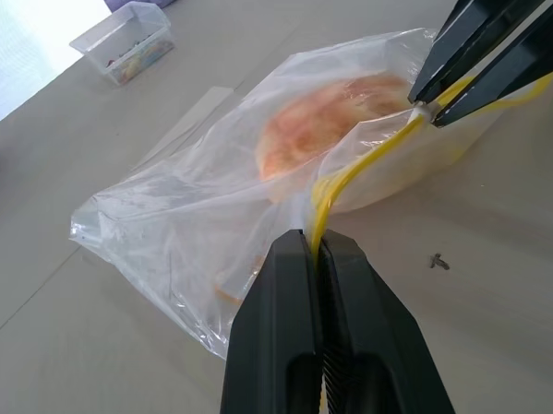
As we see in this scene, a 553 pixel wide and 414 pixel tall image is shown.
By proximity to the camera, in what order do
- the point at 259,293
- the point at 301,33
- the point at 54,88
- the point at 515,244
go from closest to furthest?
the point at 259,293, the point at 515,244, the point at 301,33, the point at 54,88

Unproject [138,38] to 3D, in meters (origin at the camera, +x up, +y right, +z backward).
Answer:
(0.226, -0.184, -0.490)

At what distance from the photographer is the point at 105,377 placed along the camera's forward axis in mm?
175

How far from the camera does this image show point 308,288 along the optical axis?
0.070m

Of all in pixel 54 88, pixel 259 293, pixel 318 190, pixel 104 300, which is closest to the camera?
pixel 259 293

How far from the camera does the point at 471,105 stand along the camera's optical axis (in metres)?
0.103

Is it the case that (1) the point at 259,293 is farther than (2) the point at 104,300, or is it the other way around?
(2) the point at 104,300

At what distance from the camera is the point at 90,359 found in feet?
0.608

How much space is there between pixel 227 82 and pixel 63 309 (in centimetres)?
22.0

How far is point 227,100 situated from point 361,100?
0.525ft

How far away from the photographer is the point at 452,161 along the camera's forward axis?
17.6 cm

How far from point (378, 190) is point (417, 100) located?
0.222ft

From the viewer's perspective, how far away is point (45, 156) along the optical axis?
0.384 m

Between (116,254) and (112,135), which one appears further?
(112,135)

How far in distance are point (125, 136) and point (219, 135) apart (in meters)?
0.134

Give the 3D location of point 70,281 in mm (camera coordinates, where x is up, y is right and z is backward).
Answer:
(-47, -129, -228)

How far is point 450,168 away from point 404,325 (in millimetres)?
131

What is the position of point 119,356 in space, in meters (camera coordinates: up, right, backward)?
(-0.074, -0.077, -0.179)

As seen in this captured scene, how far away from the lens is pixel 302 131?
17.2cm

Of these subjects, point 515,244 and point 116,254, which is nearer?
point 515,244

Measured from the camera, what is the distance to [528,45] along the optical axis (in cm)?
9.6

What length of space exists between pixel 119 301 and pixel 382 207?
147 millimetres

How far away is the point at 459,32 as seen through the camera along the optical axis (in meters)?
0.101
